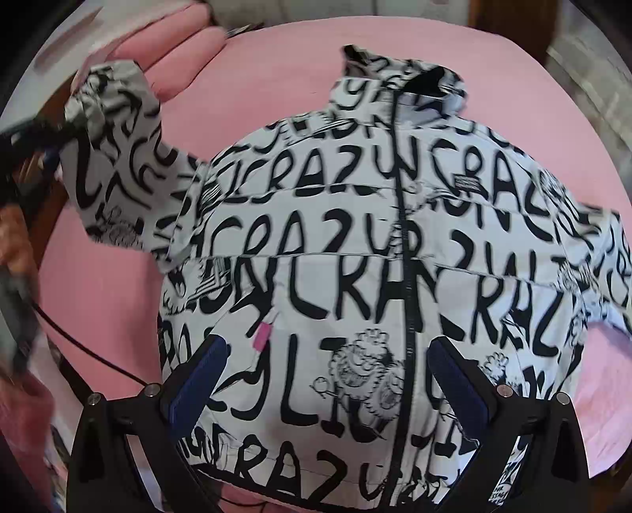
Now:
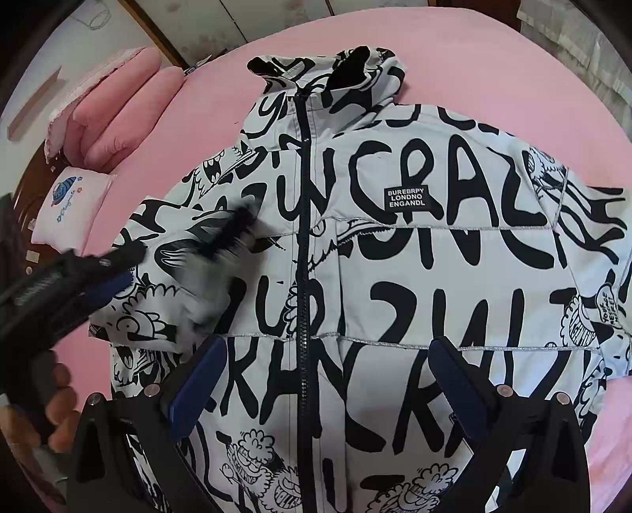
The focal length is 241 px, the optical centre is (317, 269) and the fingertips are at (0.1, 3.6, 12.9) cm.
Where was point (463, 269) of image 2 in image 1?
[501, 233]
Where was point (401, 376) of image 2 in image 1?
[470, 289]
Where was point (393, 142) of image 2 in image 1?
[458, 144]
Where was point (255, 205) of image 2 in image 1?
[353, 161]
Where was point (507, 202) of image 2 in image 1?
[527, 199]
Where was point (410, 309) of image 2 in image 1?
[471, 251]
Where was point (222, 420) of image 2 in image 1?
[337, 324]
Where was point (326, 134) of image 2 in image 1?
[408, 124]
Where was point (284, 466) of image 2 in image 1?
[394, 360]
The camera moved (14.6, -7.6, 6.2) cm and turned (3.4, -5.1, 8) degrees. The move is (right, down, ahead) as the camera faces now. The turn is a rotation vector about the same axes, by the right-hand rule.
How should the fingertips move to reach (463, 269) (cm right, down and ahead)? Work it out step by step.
Match in image 1: (501, 233)
Lens distortion: too large to triangulate
Estimated depth ≈ 18.3 cm
Right of the camera ≈ 12.7 cm
Down from the camera ≈ 0.0 cm
From the fingertips = (right, down, depth) − fingertips = (12.7, 0.0, 18.3) − (0.1, 3.6, 12.9) = (12.6, -3.6, 5.4) cm
Between the fingers? no
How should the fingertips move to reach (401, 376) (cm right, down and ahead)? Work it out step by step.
Match in image 1: (470, 289)
Lens distortion: too large to triangulate
Estimated depth ≈ 17.3 cm
Right of the camera ≈ 6.8 cm
Down from the camera ≈ 8.7 cm
From the fingertips = (right, down, depth) − fingertips = (6.8, 8.7, 17.3) − (0.1, 3.6, 12.9) = (6.7, 5.1, 4.4) cm
Between the fingers? no
